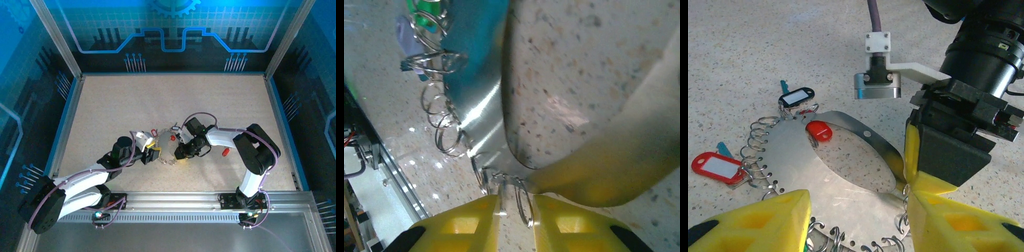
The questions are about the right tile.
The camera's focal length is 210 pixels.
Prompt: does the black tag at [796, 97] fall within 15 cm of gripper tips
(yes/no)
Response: No

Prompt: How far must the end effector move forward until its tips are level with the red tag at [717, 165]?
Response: Approximately 8.0 cm.

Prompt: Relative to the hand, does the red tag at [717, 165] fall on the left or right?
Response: Left, judging by the image.

